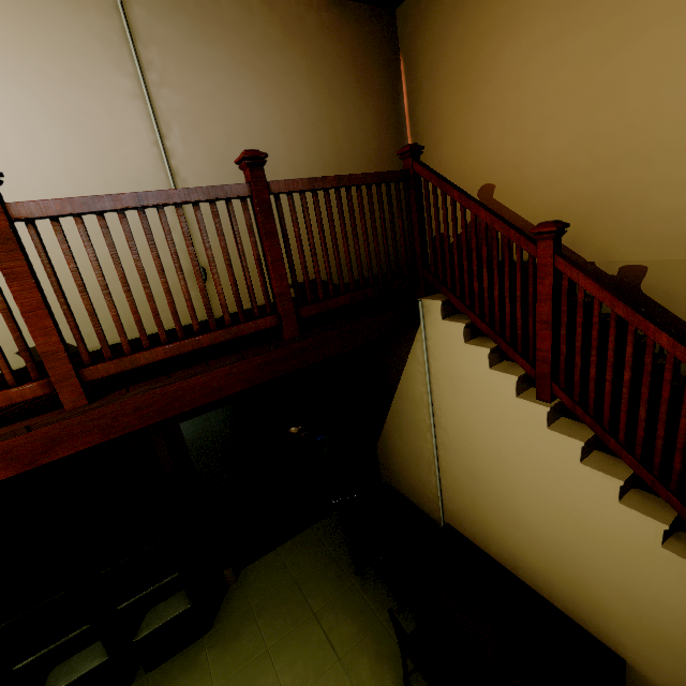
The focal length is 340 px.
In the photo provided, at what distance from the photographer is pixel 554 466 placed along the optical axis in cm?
214

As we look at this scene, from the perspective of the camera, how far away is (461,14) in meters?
3.23

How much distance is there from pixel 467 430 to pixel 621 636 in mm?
1456

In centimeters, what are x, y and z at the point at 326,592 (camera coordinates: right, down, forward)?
(-18, 267, 368)

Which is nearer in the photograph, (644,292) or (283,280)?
(283,280)

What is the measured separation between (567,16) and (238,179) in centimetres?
292

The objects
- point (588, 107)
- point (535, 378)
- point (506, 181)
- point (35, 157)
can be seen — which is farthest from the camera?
point (506, 181)

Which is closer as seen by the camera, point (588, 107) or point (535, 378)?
point (535, 378)

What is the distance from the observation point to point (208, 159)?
308cm

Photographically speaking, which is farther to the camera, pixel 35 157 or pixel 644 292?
pixel 644 292

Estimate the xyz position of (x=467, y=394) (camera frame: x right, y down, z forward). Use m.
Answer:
(0.94, 0.39, 2.58)

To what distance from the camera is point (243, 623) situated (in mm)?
3518

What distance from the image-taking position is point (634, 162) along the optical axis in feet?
8.31

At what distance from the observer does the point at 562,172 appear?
2934 millimetres

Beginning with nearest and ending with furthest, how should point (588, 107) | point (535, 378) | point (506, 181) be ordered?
point (535, 378) < point (588, 107) < point (506, 181)

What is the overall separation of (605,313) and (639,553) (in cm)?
191

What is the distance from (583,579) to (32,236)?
359 cm

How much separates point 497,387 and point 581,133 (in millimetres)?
2195

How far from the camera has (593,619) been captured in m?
2.24

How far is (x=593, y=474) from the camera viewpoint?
1.95 m

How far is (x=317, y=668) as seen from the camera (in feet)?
9.99

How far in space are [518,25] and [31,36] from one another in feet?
12.2

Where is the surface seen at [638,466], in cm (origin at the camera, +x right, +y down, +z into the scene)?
(154, 65, 179)
